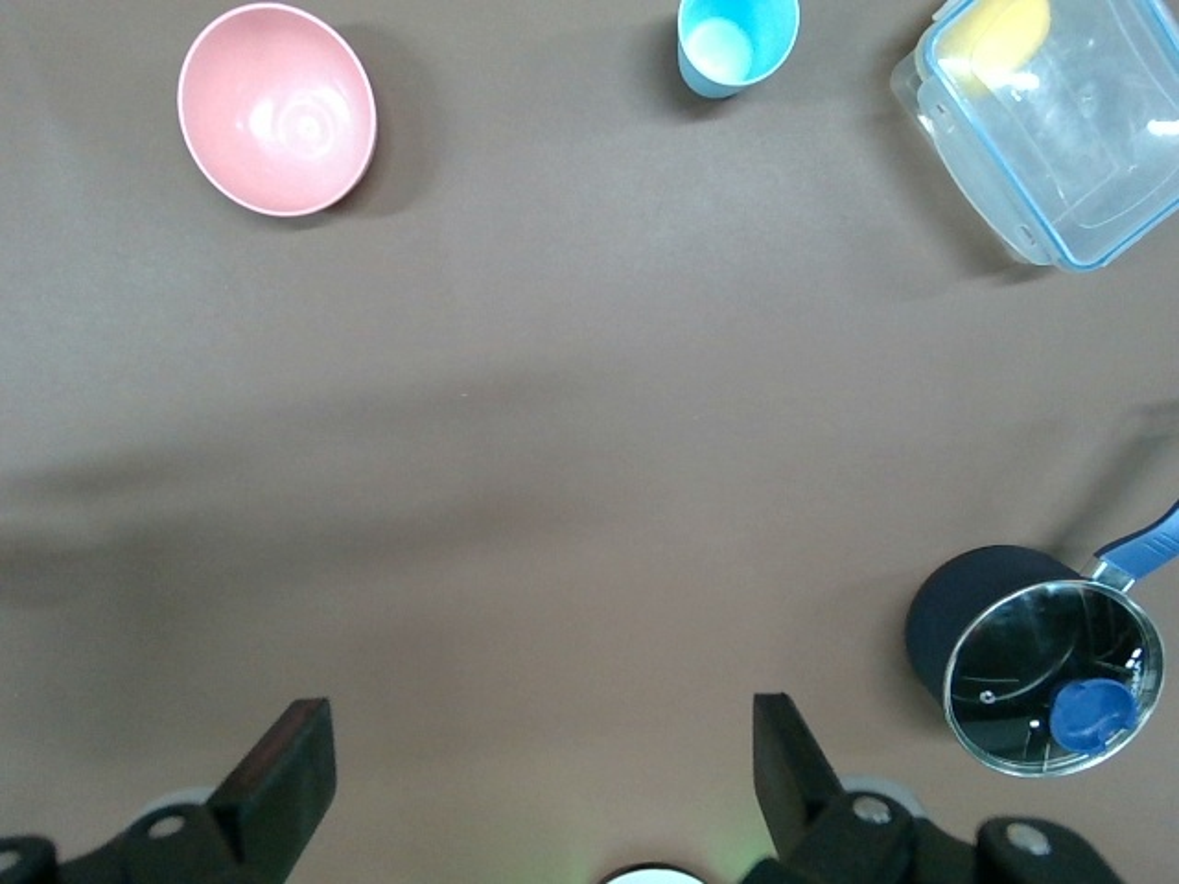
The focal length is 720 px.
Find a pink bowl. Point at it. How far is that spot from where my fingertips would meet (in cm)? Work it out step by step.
Where the fingertips would meet: pixel (547, 704), depth ~ 16.4 cm
Pink bowl: pixel (277, 109), depth ~ 51.5 cm
Forward = object depth - fingertip depth = 51.5 - 16.4 = 35.1 cm
Right of the fingertips ~ -22.0 cm
Down from the fingertips ~ -30.4 cm
Total distance = sqrt(forward**2 + right**2 + down**2) = sqrt(35.1**2 + (-22.0)**2 + (-30.4)**2) = 51.4 cm
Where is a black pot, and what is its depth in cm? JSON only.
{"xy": [1039, 673], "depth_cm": 58.8}
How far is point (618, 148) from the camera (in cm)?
53.2
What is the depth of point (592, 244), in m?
0.549
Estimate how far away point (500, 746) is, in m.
0.653
